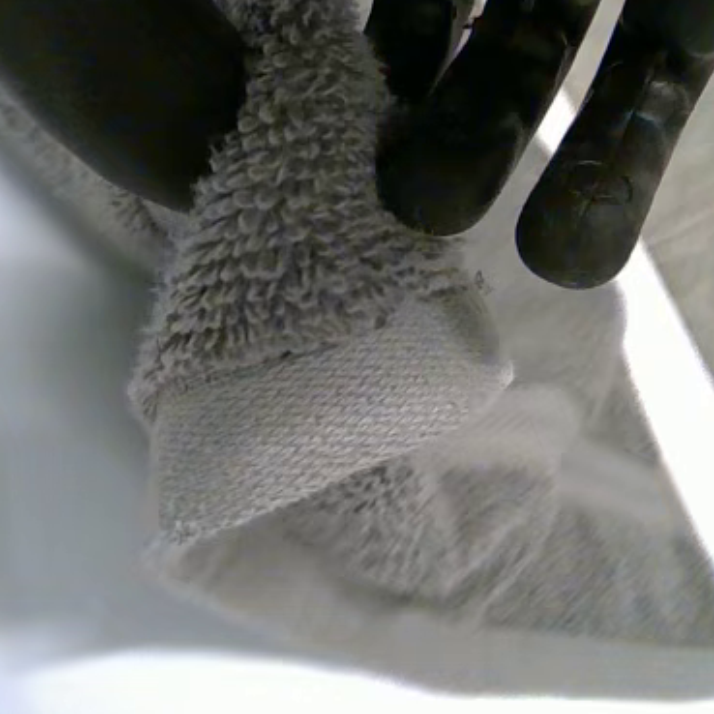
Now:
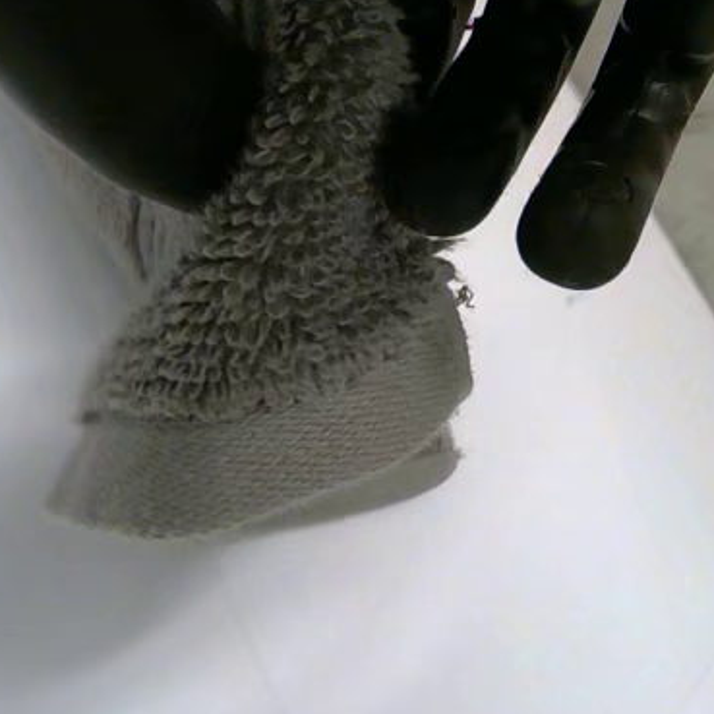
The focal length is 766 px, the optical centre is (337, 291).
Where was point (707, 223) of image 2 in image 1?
out of view
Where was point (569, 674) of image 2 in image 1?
out of view
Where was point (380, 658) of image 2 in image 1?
out of view
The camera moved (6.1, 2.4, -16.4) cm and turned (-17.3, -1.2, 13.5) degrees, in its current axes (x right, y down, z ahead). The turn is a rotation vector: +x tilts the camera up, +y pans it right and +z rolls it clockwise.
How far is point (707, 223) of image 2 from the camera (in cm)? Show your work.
Same point in image 1: out of view, so can't triangulate
Depth by eye ≈ 65.8 cm
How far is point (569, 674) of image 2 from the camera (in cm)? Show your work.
Same point in image 1: out of view, so can't triangulate
Depth by eye ≈ 37.4 cm
